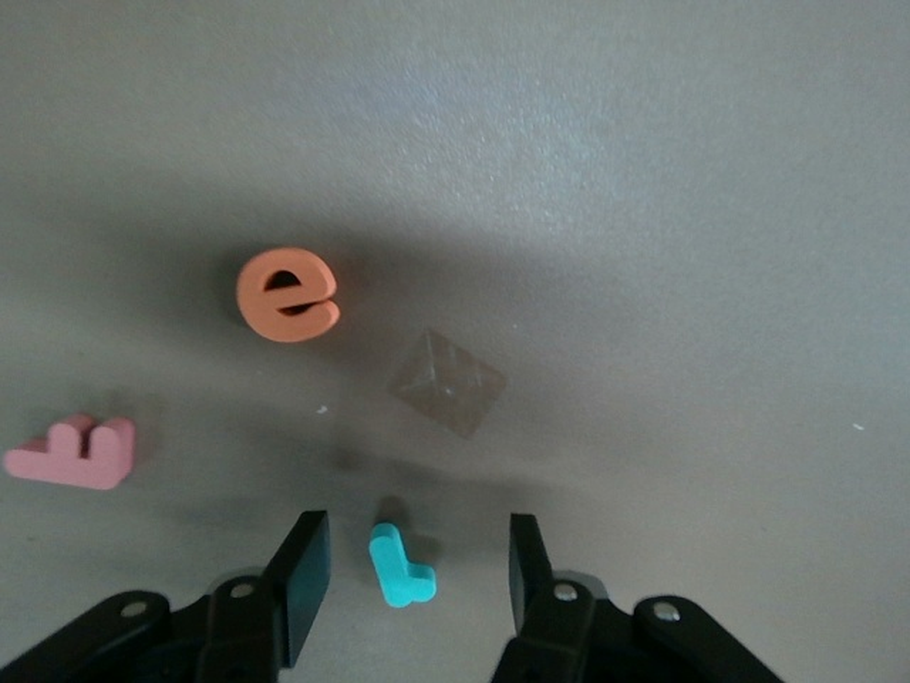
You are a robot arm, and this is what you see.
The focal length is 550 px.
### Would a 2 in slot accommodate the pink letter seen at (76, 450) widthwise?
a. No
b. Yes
b

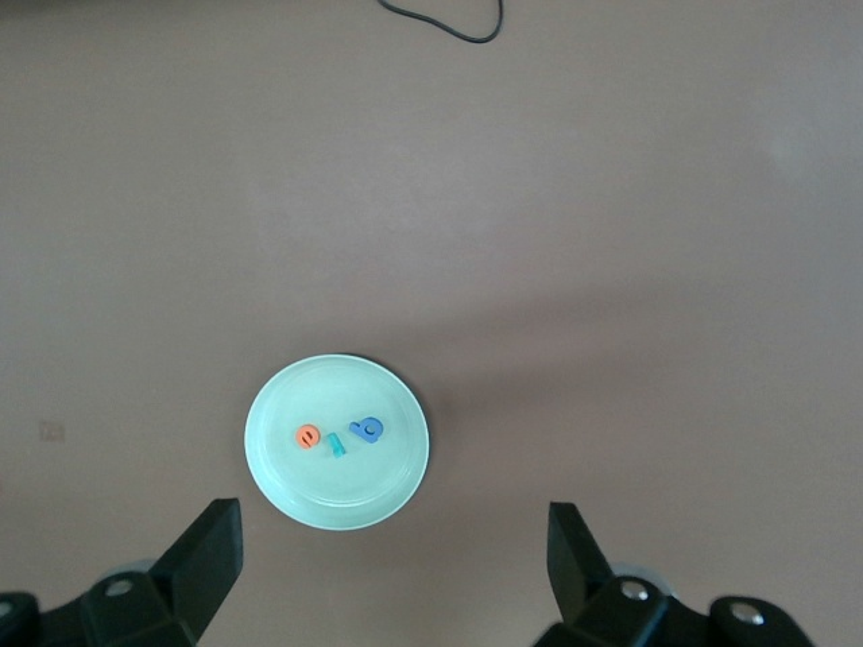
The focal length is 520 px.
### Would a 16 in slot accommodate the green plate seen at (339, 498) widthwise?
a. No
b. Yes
b

